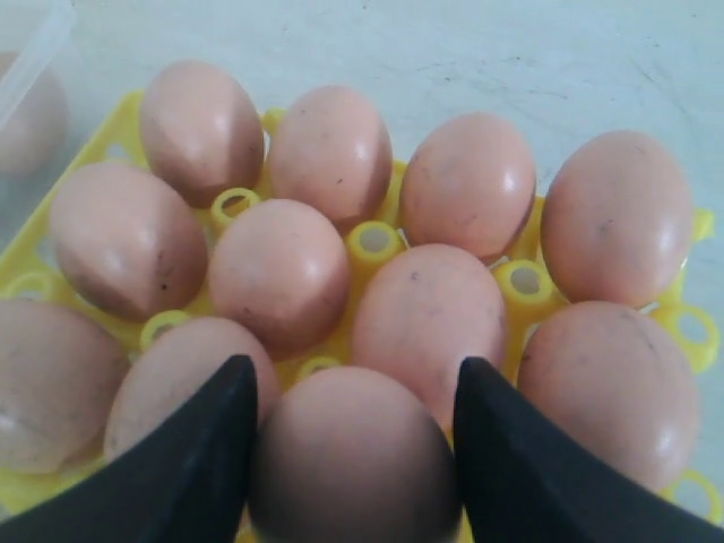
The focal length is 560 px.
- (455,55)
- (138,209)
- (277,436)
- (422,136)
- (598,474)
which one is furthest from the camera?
(455,55)

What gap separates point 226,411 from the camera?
0.308 ft

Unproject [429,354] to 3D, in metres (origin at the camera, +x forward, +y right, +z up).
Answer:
(0.123, 0.015, -0.024)

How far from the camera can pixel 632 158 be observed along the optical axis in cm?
15.4

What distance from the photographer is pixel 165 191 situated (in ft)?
0.535

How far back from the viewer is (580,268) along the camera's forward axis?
155mm

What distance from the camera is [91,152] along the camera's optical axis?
0.207m

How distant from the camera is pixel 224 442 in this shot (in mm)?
93

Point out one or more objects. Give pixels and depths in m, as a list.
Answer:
- brown egg [352,464]: 0.091 m

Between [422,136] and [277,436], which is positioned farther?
[422,136]

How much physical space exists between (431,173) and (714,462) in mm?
134

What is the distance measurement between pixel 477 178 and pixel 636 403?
0.067 meters

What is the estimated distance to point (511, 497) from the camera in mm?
84

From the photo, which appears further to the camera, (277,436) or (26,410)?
(26,410)

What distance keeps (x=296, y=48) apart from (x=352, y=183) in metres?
0.154

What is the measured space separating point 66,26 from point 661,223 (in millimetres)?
217

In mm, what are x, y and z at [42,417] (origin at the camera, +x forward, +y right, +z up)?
(133, -75, -40)

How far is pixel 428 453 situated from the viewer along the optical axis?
3.80 inches
